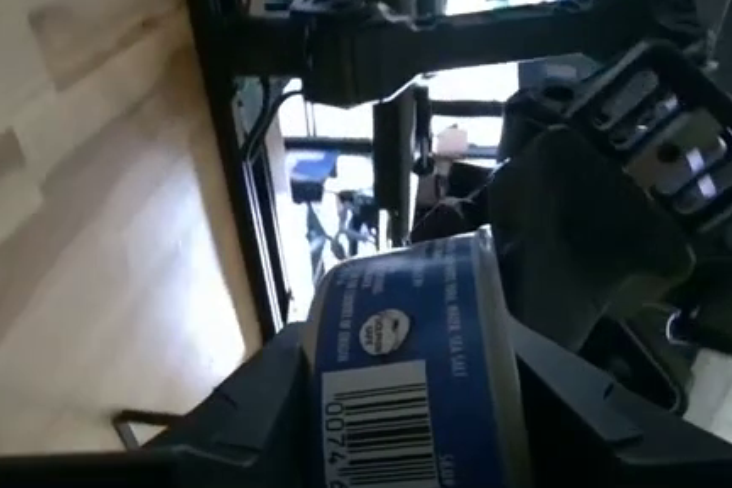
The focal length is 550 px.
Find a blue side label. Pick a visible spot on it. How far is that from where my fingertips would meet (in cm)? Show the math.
Where the fingertips would meet: at (407, 341), depth ~ 10.9 cm
Blue side label: at (409, 460), depth ~ 7.4 cm
Ahead = object depth - fingertip depth = 7.4 - 10.9 = -3.5 cm
Right of the fingertips ~ -0.3 cm
Down from the fingertips ~ 1.0 cm
Total distance = sqrt(ahead**2 + right**2 + down**2) = sqrt((-3.5)**2 + (-0.3)**2 + 1.0**2) = 3.7 cm
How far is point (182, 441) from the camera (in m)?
0.060
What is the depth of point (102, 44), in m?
0.330
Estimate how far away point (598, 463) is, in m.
0.061
